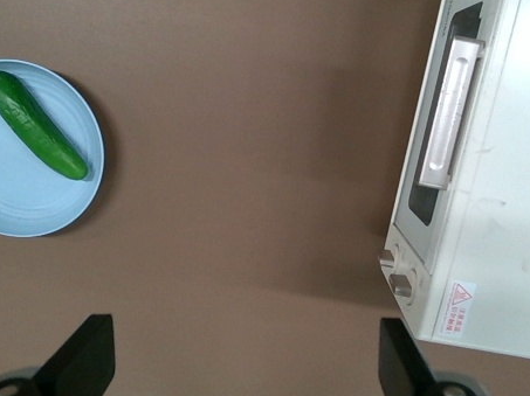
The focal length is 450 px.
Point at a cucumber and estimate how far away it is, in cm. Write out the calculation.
Location: (14, 103)
Edge pixels: (21, 139), (48, 117)
Span in pixels = sqrt((48 - 21)**2 + (139 - 117)**2) = 35 px
Real span ~ 4.1 cm
Depth = focal length * real span / span in pixels = 450 * 4.1 / 35 = 52.7 cm
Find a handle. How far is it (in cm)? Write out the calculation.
Location: (463, 54)
Edge pixels: (431, 187), (468, 39)
Span in pixels = sqrt((468 - 431)**2 + (187 - 39)**2) = 153 px
Real span ~ 13.2 cm
Depth = focal length * real span / span in pixels = 450 * 13.2 / 153 = 38.8 cm
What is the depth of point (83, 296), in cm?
62.5
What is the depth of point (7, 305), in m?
0.627
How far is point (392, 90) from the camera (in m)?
0.577
